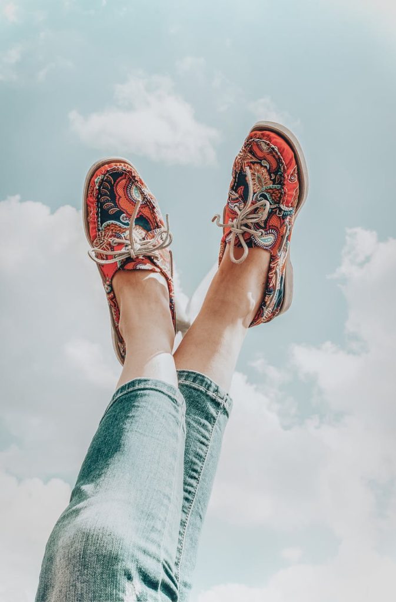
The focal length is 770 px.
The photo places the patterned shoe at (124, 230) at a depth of 36.2 in.
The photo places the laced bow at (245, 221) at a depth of 34.3 in.
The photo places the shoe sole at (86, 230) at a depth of 37.1 in.
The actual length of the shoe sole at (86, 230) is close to 9.8 in.
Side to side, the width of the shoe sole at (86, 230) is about 4.0 in.
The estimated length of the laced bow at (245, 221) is 4.2 in.
